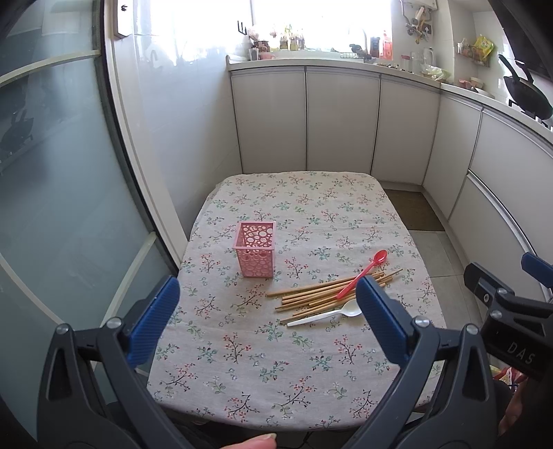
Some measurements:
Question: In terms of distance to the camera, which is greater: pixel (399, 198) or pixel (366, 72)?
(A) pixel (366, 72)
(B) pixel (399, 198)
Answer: B

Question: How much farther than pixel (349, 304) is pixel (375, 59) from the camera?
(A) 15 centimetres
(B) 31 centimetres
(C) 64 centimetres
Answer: C

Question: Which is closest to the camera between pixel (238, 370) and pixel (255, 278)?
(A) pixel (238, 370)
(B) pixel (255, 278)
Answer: A

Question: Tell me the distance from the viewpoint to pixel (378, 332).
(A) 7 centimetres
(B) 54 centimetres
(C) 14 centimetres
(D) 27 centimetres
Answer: A

